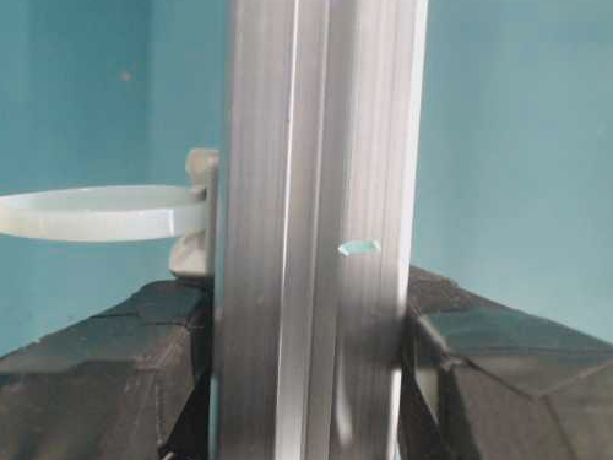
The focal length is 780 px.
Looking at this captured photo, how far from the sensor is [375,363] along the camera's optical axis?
0.118 meters

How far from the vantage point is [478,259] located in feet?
1.240

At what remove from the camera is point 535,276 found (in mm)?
380

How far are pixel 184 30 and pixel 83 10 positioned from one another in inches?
1.84

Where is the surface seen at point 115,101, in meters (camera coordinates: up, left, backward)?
(0.060, 0.089, -0.364)

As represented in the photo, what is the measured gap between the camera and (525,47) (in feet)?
1.221

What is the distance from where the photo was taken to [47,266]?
1.224 ft

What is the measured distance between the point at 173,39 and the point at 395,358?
0.276 metres

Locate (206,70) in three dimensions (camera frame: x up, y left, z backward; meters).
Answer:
(0.074, 0.046, -0.361)

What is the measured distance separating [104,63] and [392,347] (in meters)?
0.283

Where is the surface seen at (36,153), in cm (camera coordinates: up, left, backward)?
(3.5, 12.6, -36.3)

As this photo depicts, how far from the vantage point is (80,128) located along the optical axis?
365 millimetres

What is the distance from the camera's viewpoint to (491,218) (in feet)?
1.240

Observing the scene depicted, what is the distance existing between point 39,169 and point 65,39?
0.061 m

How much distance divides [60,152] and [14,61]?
0.046 metres

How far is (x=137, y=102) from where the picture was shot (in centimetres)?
36.5

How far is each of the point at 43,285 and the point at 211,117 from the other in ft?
0.374

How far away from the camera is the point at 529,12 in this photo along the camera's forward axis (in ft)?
1.213
